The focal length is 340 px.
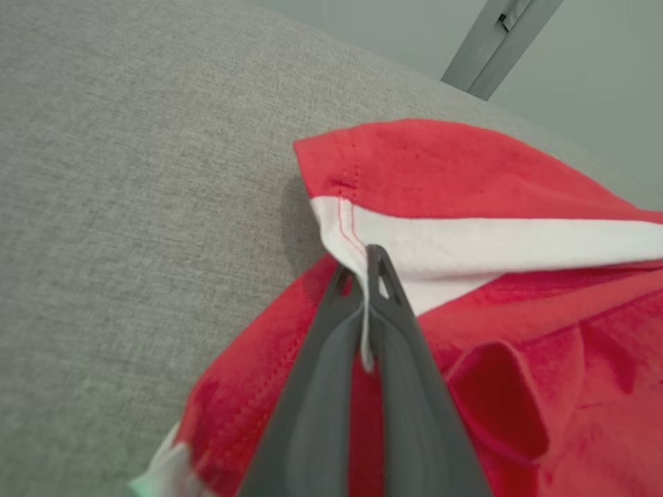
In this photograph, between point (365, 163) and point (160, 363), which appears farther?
point (365, 163)

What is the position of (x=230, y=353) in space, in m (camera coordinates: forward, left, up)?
(0.088, 0.026, -0.027)

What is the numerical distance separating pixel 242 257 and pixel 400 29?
0.536m

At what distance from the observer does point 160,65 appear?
0.148 meters

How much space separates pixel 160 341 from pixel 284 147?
8.9 centimetres

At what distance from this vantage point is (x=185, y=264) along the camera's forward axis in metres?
0.101

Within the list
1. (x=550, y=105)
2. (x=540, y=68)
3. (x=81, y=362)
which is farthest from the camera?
(x=550, y=105)

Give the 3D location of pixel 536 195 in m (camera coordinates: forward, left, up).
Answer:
(0.124, -0.079, 0.020)

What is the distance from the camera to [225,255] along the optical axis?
0.349 feet

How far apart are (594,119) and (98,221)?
0.786 meters

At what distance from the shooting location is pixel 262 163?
0.133 meters

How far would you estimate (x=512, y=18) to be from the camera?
47.6cm

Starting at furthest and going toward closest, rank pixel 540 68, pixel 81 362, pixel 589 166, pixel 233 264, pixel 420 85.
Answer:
pixel 540 68 > pixel 589 166 > pixel 420 85 > pixel 233 264 > pixel 81 362

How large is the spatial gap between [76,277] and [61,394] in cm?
2.9

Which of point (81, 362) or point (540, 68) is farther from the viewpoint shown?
point (540, 68)

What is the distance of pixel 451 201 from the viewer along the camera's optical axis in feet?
0.384

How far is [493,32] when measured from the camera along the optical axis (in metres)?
0.494

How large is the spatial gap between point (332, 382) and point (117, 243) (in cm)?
7.5

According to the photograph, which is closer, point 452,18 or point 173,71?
point 173,71

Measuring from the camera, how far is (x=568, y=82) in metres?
0.536

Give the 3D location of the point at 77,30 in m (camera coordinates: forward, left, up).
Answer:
(0.146, 0.112, 0.096)

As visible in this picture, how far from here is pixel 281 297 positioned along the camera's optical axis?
0.101 m

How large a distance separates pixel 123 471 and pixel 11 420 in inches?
1.01
